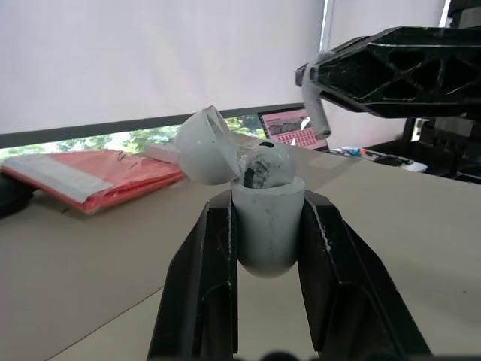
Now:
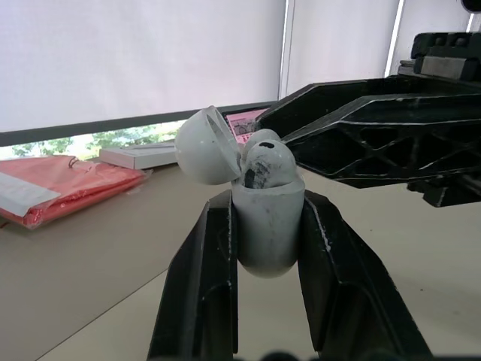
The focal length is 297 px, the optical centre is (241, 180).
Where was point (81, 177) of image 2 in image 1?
[130, 170]
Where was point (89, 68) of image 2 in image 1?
[134, 69]
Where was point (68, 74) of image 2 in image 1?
[116, 74]
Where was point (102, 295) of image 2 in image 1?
[154, 275]
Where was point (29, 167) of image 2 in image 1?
[85, 159]
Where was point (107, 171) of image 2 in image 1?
[152, 165]
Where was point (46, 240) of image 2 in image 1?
[102, 225]
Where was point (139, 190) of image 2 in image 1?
[181, 184]
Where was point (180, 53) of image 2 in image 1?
[218, 54]
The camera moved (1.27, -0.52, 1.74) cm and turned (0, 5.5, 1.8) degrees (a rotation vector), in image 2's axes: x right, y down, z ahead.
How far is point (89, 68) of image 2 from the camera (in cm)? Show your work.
Match in image 1: (134, 69)
Lens distortion: small
Corrected for the turn = (134, 69) rotated by (0, -5.5, -1.8) degrees = (97, 68)
Parallax in x = 97 - 89 = 8 px, too small to triangulate
Depth by eye: about 70.4 cm
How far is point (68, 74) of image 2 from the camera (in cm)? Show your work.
Match in image 1: (116, 74)
Lens distortion: small
Corrected for the turn = (116, 74) rotated by (0, -5.5, -1.8) degrees = (77, 74)
Parallax in x = 77 - 68 = 9 px, too small to triangulate
Depth by eye: about 66.9 cm
